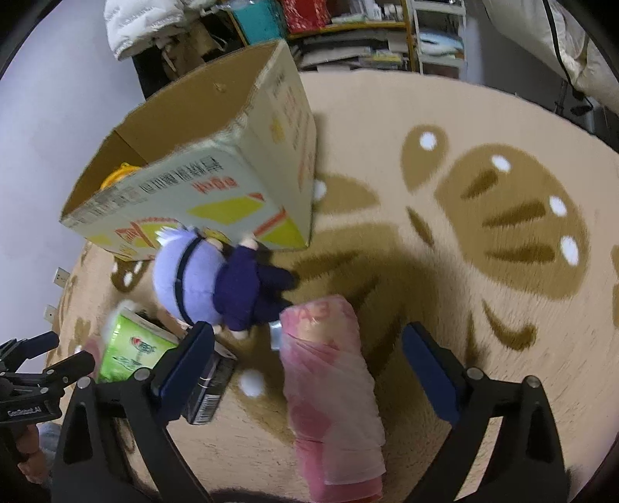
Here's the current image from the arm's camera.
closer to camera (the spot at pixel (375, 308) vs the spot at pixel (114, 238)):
The spot at pixel (375, 308)
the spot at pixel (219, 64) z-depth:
6.0 inches
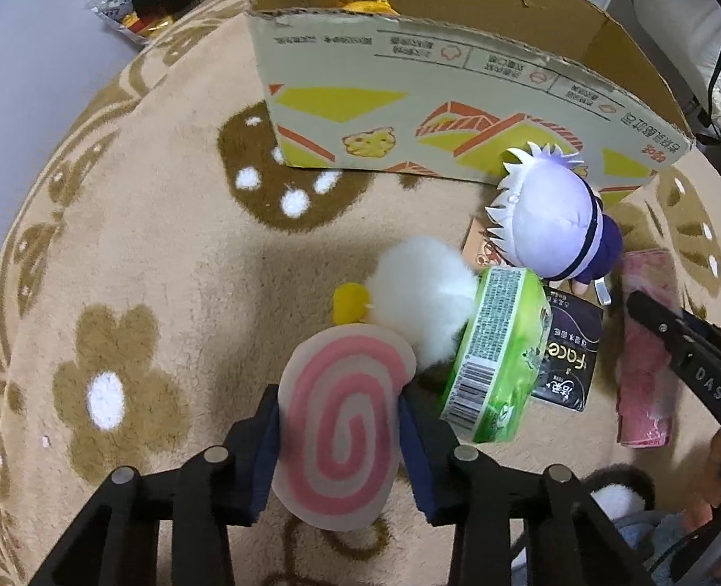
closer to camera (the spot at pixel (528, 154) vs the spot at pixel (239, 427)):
The spot at pixel (239, 427)
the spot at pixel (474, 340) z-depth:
4.9 inches
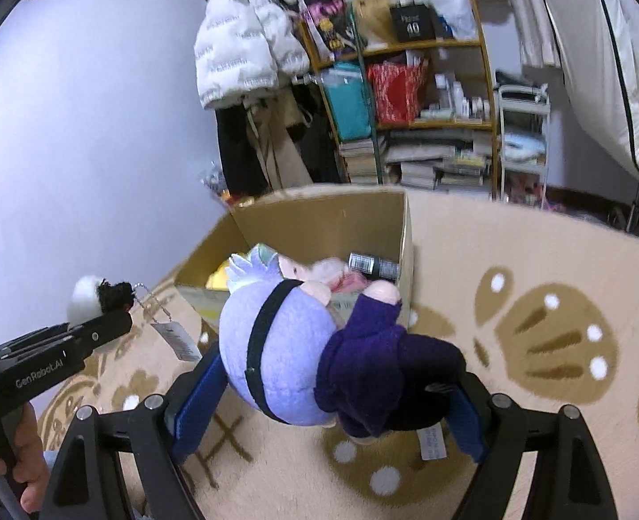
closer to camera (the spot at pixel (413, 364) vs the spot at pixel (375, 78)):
The spot at pixel (413, 364)
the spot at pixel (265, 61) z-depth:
30.3 inches
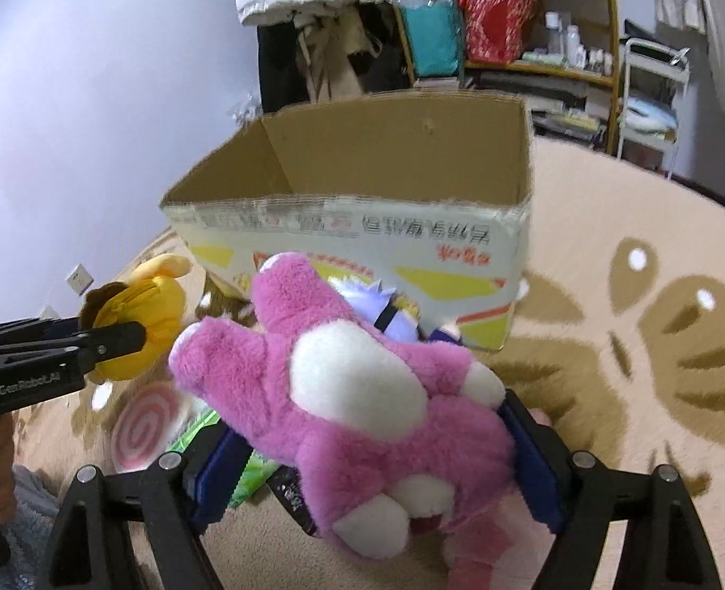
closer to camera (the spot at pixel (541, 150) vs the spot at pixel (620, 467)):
The spot at pixel (620, 467)
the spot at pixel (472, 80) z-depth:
34.4 inches
